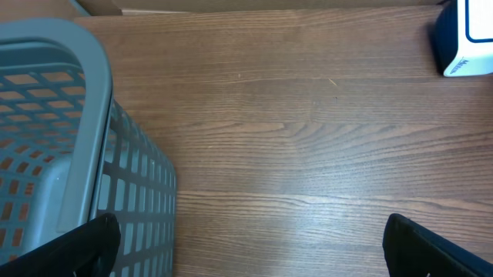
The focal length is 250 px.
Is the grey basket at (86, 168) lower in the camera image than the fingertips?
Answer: No.
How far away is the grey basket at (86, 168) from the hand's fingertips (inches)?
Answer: About 4.4 inches from the grey basket.
